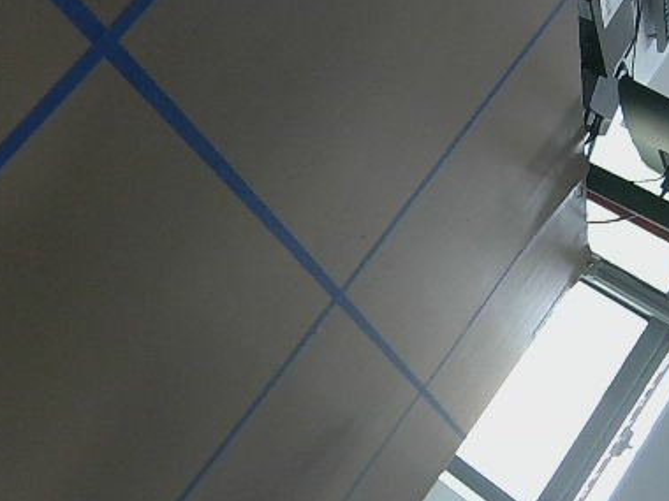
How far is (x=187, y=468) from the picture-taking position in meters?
0.698

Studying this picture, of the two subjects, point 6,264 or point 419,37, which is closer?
point 6,264

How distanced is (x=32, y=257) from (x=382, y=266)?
40.5cm

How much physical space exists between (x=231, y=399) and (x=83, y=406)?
0.171 m

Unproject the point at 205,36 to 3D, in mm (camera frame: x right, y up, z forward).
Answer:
(-71, 118, 451)

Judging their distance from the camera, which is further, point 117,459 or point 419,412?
point 419,412

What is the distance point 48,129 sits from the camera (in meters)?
0.405

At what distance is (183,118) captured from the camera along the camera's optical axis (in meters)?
0.472

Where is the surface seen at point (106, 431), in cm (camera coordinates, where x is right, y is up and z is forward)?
(-15.2, -12.2, 57.8)

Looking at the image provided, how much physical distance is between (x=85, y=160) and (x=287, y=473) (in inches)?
20.80

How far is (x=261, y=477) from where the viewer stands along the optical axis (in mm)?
826

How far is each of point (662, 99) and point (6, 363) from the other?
80.0cm

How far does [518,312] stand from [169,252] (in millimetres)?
877

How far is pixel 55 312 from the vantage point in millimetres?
476

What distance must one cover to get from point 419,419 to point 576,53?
0.550 m

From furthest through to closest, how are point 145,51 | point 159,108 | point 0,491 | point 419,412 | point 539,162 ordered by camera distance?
1. point 419,412
2. point 539,162
3. point 0,491
4. point 159,108
5. point 145,51

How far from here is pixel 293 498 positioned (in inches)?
36.47

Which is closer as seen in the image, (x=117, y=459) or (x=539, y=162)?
(x=117, y=459)

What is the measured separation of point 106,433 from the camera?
0.579 meters

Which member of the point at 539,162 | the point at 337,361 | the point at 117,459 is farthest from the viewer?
the point at 539,162

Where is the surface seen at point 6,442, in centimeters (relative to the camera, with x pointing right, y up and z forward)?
(-19.0, -11.1, 50.5)

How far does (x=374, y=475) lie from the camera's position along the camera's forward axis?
1.121 metres

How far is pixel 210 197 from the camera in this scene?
52.8cm
